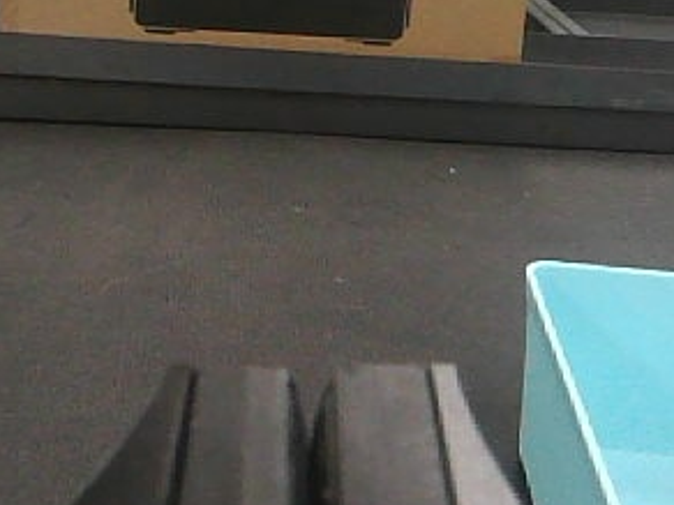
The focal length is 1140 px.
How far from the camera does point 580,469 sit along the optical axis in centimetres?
47.9

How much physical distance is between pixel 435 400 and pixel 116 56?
909mm

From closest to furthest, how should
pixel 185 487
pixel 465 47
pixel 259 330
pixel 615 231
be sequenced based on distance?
pixel 185 487
pixel 259 330
pixel 615 231
pixel 465 47

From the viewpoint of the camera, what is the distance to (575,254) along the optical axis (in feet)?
2.806

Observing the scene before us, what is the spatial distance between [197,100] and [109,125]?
0.081 m

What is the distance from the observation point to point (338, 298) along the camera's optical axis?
758 mm

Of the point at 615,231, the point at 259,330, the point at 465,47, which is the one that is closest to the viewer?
the point at 259,330

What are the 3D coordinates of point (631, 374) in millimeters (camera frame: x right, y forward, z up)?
(147, 609, -60)

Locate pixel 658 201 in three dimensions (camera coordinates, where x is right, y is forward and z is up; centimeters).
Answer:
(26.2, 97.3, 4.3)

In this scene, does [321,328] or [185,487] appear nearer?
[185,487]

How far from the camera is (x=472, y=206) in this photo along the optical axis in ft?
3.027

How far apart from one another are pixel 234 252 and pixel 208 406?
70.6 cm

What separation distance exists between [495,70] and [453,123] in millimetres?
60

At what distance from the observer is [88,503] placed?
3.62 inches

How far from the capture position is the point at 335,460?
0.095 metres

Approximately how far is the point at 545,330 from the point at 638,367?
0.098m

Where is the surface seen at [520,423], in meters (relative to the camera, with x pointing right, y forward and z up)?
(0.091, 0.607, -0.084)

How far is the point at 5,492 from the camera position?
1.816ft

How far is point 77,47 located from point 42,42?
2.9 centimetres

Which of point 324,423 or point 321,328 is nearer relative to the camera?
point 324,423

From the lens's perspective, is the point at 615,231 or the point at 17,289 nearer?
the point at 17,289

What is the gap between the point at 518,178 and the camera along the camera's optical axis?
988 millimetres

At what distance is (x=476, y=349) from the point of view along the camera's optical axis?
714mm
